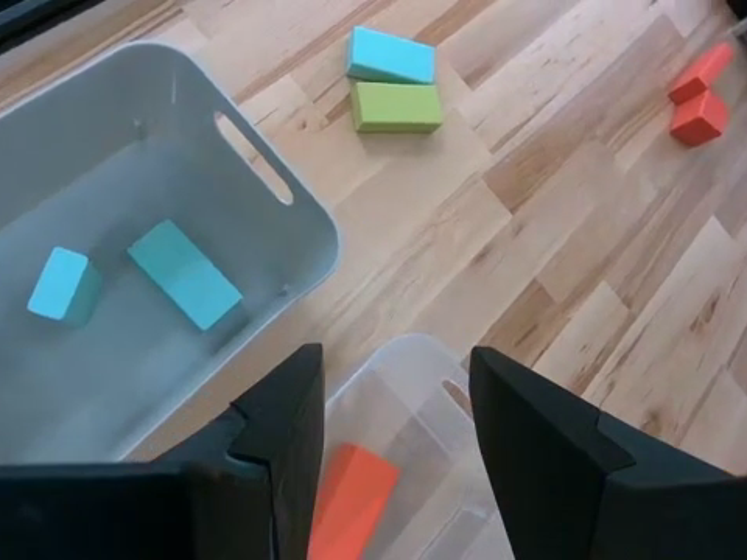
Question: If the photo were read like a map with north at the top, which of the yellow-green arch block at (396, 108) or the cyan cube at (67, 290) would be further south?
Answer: the cyan cube

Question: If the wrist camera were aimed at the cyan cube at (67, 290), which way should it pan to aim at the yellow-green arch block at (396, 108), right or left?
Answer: right

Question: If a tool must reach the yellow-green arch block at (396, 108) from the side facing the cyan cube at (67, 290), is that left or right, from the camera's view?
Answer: left

